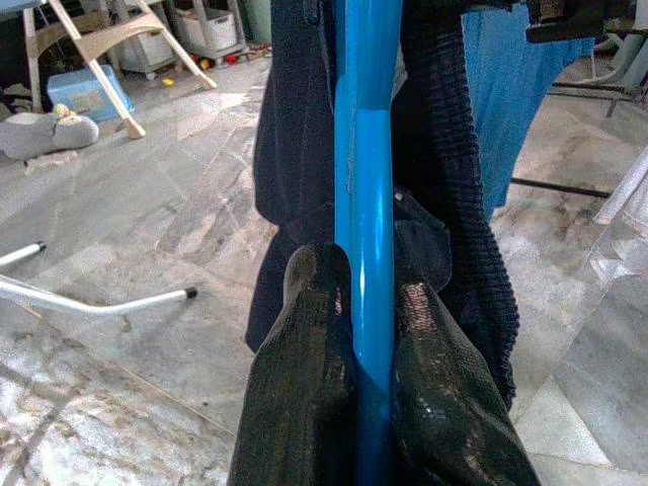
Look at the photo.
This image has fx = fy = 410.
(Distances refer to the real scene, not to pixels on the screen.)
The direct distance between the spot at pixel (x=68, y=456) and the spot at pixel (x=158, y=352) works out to 24.2 cm.
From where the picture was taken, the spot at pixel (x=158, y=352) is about 92.5 cm away.
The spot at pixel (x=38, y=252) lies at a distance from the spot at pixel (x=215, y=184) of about 55.8 cm.
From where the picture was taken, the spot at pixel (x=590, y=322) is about 93.0 cm away.
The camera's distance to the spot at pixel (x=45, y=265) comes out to 116.5 cm.
